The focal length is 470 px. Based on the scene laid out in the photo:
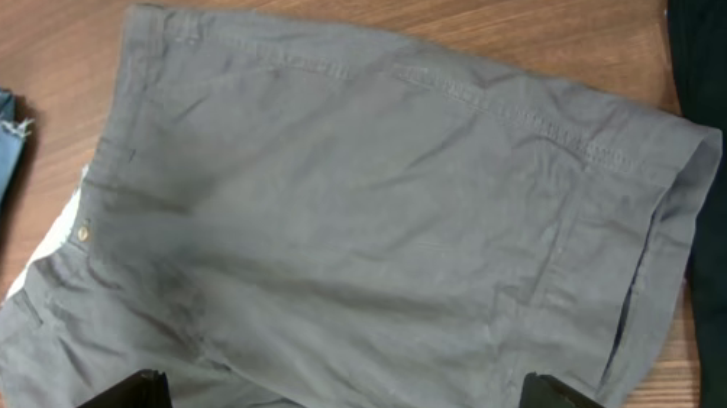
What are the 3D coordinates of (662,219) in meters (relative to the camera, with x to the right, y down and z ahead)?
(0.187, 0.010, 0.299)

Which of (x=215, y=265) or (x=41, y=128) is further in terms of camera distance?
(x=41, y=128)

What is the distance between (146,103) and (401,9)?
10.10 inches

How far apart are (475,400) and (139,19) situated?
46.1 centimetres

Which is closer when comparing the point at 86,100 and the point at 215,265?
the point at 215,265

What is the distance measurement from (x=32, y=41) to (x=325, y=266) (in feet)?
1.51

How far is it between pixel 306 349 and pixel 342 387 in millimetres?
40

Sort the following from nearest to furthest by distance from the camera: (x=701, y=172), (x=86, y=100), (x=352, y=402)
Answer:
1. (x=701, y=172)
2. (x=352, y=402)
3. (x=86, y=100)

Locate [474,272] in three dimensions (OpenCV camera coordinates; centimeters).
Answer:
(7.7, 4.9, 33.2)

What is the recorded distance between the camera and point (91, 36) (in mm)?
505

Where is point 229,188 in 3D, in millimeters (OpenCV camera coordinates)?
(-118, -13, 408)

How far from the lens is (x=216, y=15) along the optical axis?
1.438ft

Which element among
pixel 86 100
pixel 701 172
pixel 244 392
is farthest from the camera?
pixel 86 100

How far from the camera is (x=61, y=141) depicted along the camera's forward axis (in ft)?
1.64

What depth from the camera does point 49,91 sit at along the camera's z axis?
516 millimetres

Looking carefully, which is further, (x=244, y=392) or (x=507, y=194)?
(x=244, y=392)

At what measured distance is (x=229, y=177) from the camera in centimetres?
41.0

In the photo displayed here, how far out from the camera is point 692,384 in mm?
292

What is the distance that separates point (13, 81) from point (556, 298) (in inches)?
24.48

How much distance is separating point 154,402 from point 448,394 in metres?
0.27

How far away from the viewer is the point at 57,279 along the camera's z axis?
0.45 meters

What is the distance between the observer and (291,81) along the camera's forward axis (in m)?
0.40

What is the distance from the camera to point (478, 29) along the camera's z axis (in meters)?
0.37
